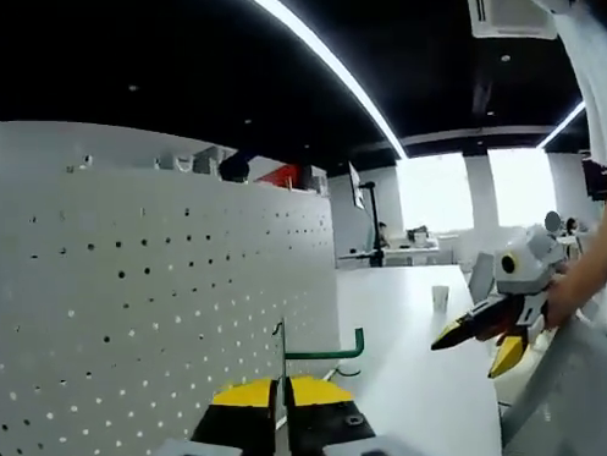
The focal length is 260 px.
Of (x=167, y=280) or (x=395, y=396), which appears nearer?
(x=167, y=280)

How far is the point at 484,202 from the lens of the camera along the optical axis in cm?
447.6

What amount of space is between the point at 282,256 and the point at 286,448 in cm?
29.2

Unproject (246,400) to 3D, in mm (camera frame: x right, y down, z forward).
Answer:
(-19, 61, 75)

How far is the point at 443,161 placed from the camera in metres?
4.932

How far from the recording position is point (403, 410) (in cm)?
33.1

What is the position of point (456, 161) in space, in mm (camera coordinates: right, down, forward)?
(3334, -1506, 4805)

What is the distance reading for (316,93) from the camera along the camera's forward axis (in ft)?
9.999

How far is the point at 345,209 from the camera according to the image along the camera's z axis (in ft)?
17.878

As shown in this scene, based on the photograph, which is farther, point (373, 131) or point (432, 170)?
point (432, 170)

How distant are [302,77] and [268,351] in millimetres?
3038

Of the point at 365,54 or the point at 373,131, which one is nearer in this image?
the point at 365,54

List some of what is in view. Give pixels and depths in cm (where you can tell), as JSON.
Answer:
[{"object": "pegboard", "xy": [103, 327], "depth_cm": 15.1}, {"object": "green hook", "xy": [303, 356]}]

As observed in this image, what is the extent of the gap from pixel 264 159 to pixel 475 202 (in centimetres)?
436.3

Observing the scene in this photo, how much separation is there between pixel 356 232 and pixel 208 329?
518.2cm

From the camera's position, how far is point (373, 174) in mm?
5639

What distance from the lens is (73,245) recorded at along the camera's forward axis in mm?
140

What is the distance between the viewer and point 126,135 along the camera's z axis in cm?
231.5
